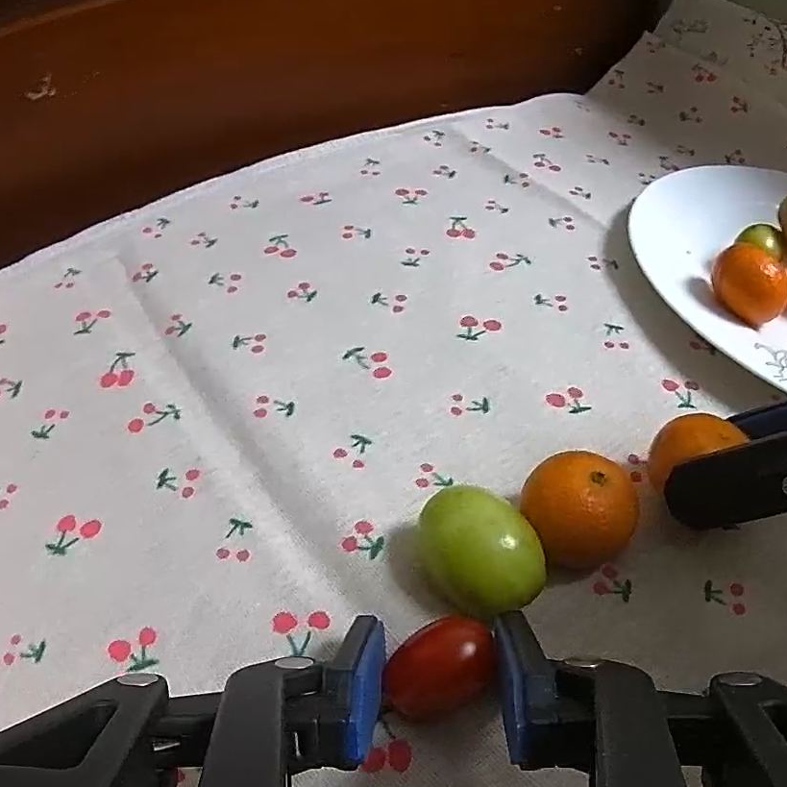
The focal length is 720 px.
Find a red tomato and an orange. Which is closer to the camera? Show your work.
Red tomato: pixel (441, 669), depth: about 14.4 cm
Orange: pixel (579, 500), depth: about 17.5 cm
Comparison: 14.4 < 17.5
Closer to the camera: red tomato
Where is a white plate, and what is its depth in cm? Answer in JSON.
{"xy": [686, 218], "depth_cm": 30.4}
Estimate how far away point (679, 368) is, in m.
0.247
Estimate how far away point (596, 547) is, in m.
0.176
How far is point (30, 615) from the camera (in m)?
0.167
